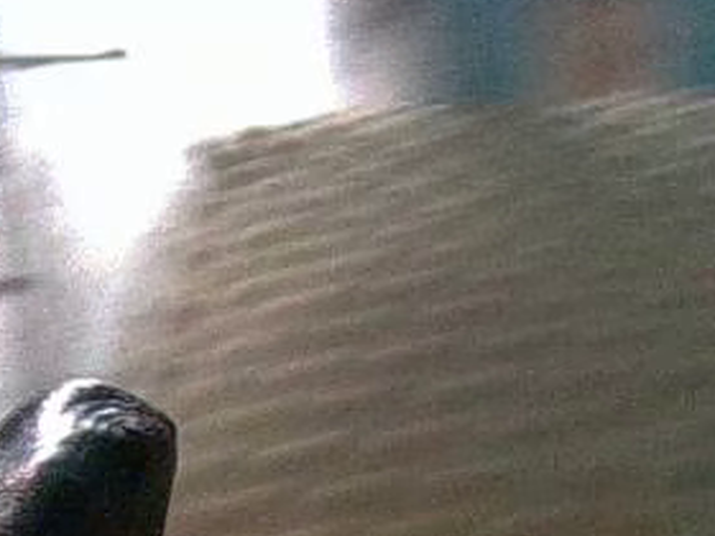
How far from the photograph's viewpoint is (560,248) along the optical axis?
262 mm

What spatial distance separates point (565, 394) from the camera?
22.4 cm

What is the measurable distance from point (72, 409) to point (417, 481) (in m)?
0.13

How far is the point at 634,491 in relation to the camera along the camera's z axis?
0.20 m

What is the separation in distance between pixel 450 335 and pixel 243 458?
0.06 metres

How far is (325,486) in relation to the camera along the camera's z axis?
22.0 cm

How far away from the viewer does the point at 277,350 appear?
0.26 meters

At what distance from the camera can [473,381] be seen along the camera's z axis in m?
0.23

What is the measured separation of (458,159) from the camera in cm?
30.3

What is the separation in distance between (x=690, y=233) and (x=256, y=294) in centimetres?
11.2

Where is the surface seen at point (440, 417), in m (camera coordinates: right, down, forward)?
(0.018, 0.033, 0.226)

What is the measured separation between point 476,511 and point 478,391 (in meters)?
0.03

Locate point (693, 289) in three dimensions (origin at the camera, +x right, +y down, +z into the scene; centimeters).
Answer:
(7.9, 0.5, 24.1)

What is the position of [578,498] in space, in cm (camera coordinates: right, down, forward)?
(4.5, 4.7, 20.5)

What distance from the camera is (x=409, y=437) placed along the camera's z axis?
22.4cm

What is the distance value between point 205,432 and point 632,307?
0.10m

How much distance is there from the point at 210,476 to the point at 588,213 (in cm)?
11.8

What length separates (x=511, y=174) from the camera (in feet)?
0.96
